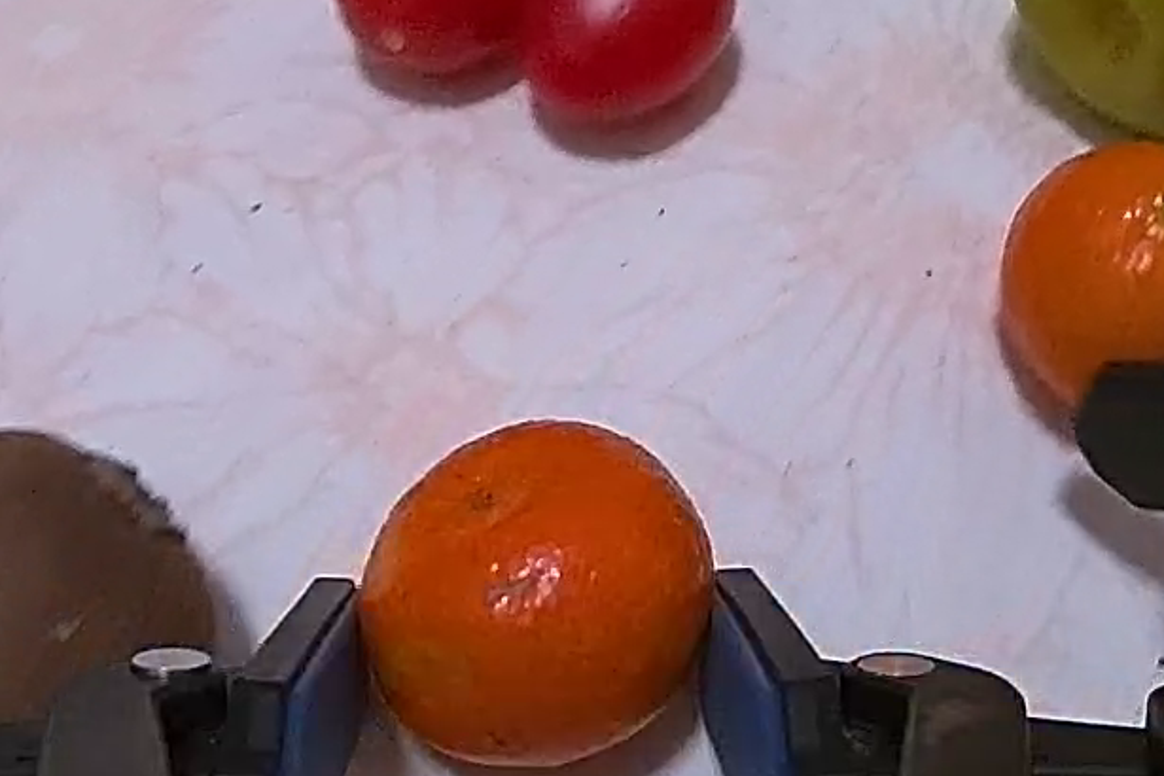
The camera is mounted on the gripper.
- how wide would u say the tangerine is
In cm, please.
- 3.5 cm
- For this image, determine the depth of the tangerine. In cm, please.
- 13.2 cm
